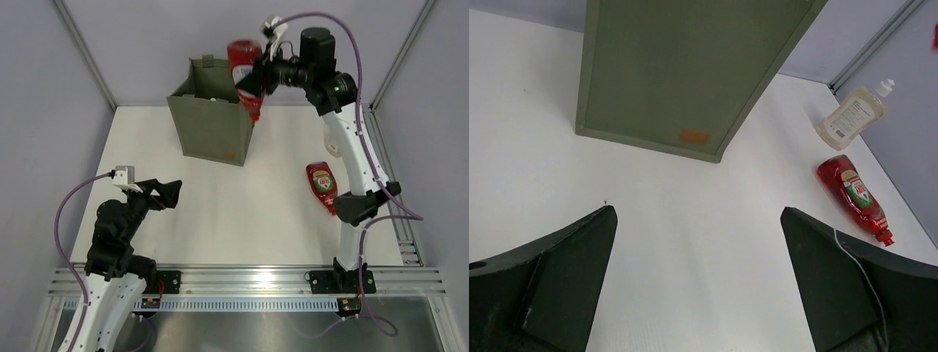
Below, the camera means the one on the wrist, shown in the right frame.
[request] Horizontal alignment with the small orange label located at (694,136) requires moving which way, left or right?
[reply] left
